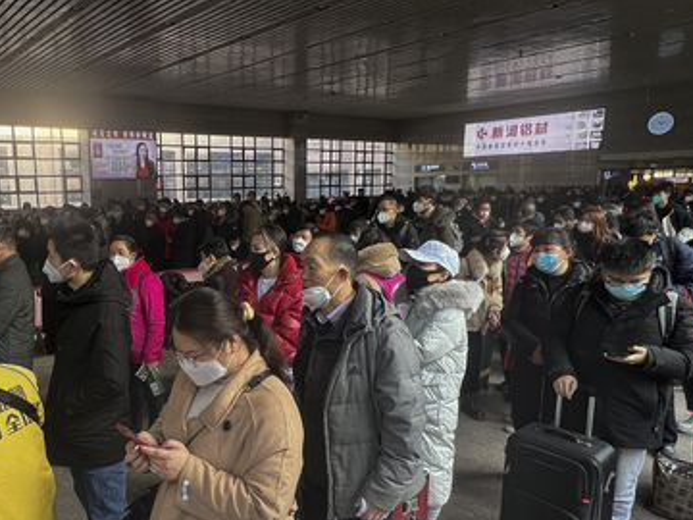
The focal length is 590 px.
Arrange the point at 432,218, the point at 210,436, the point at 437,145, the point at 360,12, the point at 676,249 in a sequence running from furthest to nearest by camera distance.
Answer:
the point at 437,145 > the point at 360,12 > the point at 432,218 > the point at 676,249 > the point at 210,436

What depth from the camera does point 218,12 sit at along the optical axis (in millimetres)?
10222

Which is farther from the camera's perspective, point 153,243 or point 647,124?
point 647,124

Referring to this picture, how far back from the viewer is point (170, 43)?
1212cm

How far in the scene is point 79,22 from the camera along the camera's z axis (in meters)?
9.98

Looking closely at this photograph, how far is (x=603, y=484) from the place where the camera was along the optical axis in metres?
3.12

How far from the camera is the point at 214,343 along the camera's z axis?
5.44 ft

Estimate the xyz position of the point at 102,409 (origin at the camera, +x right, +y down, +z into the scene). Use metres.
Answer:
(-1.09, 0.67, 2.41)

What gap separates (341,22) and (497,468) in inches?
367

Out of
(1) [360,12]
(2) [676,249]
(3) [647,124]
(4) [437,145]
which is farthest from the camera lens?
(4) [437,145]

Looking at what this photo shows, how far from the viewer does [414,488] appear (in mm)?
2170

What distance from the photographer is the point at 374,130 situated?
29533 mm

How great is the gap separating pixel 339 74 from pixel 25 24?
8.94 m

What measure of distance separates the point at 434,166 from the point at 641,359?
28258mm

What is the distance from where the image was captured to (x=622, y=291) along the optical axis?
11.1 feet

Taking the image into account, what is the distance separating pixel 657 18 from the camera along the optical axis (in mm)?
13306

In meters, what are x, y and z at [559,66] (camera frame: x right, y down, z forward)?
(5.29, -5.02, 18.05)

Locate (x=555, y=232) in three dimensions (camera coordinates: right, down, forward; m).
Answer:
(1.29, -0.15, 4.33)

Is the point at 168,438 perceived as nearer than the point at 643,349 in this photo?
Yes

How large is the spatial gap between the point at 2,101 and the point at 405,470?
61.9 feet

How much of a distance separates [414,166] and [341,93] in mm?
11692

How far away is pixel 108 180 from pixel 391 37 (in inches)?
445

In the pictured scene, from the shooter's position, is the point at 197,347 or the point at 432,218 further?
the point at 432,218
